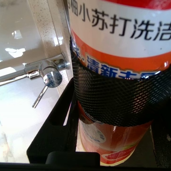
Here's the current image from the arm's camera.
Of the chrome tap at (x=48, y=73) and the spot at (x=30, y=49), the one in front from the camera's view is the chrome tap at (x=48, y=73).
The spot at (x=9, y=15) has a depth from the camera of 39.7 cm.
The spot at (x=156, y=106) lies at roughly 7.8 cm from the camera.
